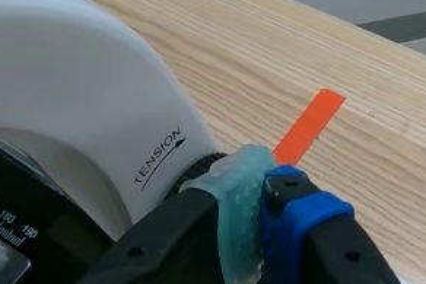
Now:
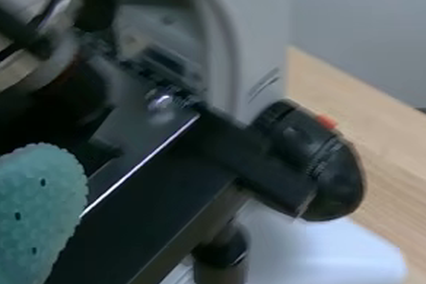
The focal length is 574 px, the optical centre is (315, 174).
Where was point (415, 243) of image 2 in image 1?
out of view
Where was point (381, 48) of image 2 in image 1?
out of view
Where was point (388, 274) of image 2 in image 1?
out of view
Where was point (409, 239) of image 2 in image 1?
out of view
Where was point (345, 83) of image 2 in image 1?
[354, 40]
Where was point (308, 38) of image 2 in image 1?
out of view
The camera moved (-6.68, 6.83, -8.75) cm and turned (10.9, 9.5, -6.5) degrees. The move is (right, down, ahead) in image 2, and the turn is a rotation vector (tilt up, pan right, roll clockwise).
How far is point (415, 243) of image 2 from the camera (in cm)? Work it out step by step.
Match in image 1: out of view, so can't triangulate
Depth by eye ≈ 43.8 cm
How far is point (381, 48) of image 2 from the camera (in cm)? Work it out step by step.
Match in image 1: out of view, so can't triangulate
Depth by eye ≈ 135.6 cm
